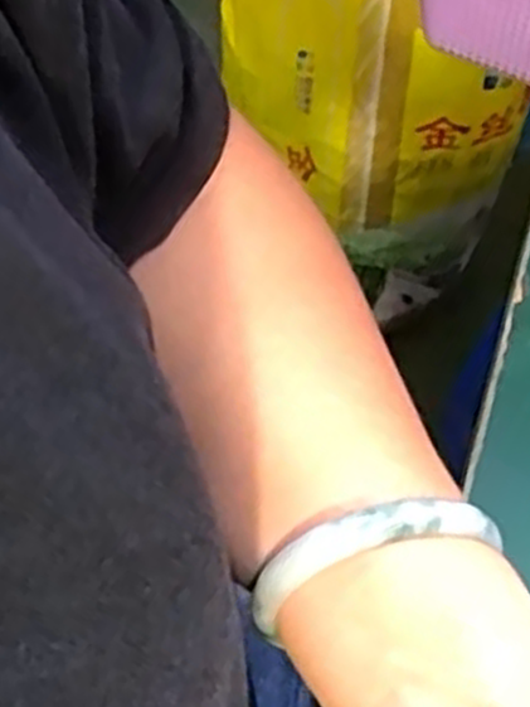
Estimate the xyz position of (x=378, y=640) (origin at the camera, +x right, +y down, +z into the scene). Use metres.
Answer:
(0.027, 0.068, 0.234)

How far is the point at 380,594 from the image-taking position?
0.778ft

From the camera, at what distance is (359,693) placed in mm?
236

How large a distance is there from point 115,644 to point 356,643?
0.084 meters

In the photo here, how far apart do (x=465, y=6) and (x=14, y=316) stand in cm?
29.8

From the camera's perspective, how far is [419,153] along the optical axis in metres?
0.953

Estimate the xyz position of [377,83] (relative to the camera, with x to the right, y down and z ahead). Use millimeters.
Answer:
(104, -247, 904)

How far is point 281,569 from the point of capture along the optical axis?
9.83 inches

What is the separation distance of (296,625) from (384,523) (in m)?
0.035

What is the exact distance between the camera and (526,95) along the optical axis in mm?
923

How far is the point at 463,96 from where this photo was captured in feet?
2.970

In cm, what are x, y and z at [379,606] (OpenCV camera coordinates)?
(2.8, 6.0, 23.6)

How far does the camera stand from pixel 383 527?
0.790 ft

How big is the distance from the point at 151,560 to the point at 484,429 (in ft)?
0.607

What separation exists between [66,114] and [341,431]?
0.338 feet

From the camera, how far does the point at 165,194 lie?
27.6 cm

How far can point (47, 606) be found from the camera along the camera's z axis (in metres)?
0.164
